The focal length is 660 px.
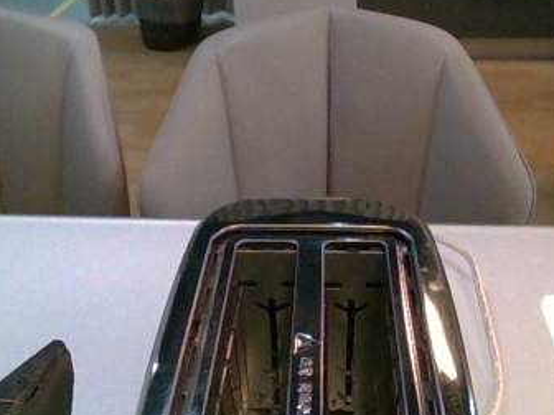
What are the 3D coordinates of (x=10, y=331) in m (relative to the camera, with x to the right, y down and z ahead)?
(-0.253, 0.119, 0.623)

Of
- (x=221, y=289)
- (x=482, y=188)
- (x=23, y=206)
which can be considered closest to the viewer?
(x=221, y=289)

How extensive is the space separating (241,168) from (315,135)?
115mm

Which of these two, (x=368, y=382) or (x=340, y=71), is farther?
(x=340, y=71)

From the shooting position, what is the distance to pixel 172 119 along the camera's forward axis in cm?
85.2

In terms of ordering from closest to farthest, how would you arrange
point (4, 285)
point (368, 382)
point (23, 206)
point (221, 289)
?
1. point (221, 289)
2. point (368, 382)
3. point (4, 285)
4. point (23, 206)

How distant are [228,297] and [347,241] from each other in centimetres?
8.4

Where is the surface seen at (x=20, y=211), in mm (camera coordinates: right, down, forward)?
(-390, 6, 1004)

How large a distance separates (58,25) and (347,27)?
0.410 metres

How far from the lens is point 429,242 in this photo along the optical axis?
396 mm

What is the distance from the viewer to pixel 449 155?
869mm

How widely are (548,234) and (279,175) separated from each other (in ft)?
1.178

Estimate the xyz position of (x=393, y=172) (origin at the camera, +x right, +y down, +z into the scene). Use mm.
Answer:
(162, -49, 912)

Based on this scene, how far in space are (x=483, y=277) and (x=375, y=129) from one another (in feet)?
0.999

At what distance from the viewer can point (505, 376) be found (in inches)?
21.85

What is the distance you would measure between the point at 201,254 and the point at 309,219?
0.230 ft

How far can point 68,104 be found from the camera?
0.922m

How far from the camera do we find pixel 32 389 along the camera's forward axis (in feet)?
0.282

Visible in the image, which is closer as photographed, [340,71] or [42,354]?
[42,354]

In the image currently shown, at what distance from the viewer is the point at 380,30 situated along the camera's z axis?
891 millimetres

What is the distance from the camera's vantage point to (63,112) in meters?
0.930

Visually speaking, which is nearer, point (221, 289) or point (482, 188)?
point (221, 289)

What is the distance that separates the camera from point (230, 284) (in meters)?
0.377
